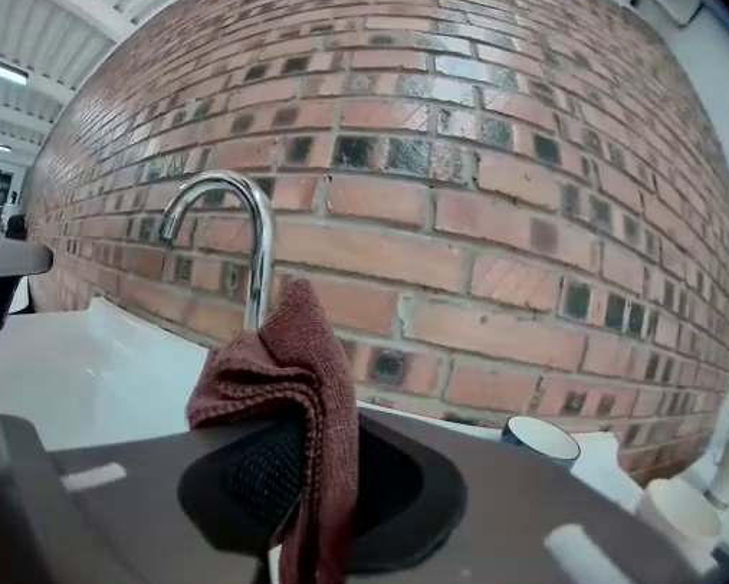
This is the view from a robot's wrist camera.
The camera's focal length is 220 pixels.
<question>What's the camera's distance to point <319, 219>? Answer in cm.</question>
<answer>24.8 cm</answer>
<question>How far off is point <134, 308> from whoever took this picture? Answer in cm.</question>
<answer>27.8 cm</answer>
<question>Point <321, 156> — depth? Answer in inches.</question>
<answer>9.7 in</answer>
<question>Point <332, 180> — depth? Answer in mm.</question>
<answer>246 mm</answer>
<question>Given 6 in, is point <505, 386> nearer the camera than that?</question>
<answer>No</answer>
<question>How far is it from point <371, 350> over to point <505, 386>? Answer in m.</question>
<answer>0.167 m</answer>
